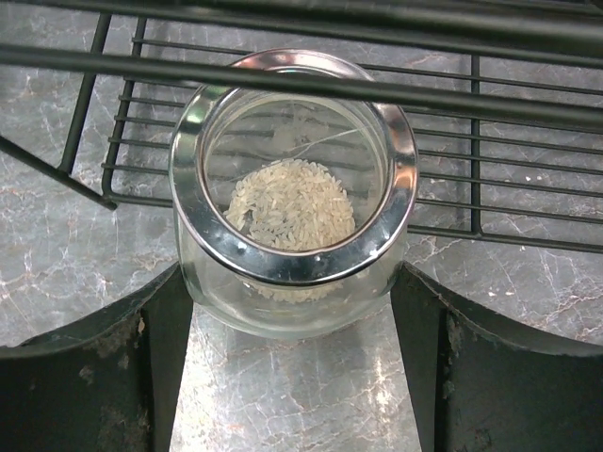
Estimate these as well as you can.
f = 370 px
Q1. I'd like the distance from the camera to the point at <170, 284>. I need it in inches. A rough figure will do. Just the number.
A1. 5

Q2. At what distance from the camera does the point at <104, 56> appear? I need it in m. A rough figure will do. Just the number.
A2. 0.08

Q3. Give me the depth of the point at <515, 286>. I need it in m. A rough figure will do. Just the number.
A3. 0.22

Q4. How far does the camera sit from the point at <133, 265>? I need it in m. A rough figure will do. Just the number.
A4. 0.21

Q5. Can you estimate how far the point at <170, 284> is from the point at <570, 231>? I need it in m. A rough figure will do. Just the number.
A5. 0.23

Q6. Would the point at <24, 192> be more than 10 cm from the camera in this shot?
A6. yes

